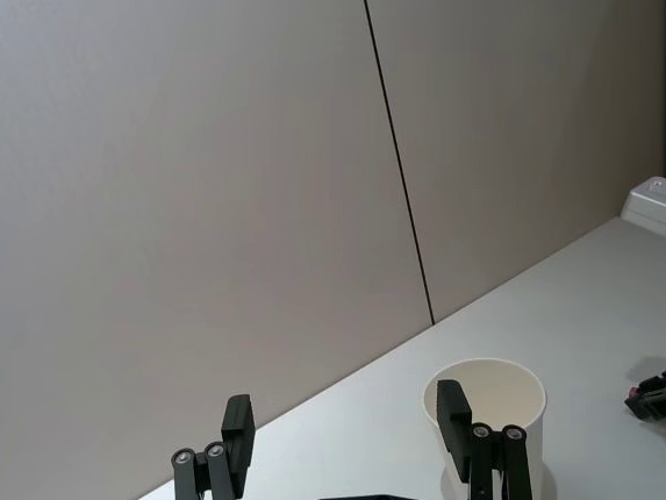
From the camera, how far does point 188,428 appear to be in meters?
0.492

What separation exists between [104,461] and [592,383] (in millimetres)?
504

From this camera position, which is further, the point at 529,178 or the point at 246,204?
the point at 529,178

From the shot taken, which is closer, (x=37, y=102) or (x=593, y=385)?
(x=37, y=102)

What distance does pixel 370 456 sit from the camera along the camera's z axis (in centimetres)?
45.1

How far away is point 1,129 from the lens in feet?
1.190

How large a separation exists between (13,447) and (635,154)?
0.953 meters

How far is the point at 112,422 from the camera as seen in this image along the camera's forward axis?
451 mm

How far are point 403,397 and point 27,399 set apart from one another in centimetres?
37.5

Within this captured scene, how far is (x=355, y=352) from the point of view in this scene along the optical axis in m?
0.581

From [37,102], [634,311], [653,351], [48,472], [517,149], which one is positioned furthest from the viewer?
[517,149]

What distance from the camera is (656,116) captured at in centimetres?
78.5

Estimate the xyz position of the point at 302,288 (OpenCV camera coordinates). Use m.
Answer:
(-0.035, 0.045, 0.527)

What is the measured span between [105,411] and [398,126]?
1.451ft

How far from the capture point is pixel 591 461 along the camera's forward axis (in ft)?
1.284

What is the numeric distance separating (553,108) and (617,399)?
414 millimetres

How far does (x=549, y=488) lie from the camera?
37.5 cm

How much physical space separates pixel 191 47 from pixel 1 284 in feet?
0.879

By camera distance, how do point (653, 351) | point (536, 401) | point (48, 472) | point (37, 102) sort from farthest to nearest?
point (653, 351) > point (48, 472) > point (37, 102) > point (536, 401)

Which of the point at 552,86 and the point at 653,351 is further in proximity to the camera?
the point at 552,86

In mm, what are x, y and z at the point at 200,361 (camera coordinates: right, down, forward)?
(-141, 118, 484)

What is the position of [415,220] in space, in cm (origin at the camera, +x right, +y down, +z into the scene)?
(10.5, -3.8, 58.7)

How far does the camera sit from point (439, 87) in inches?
22.18
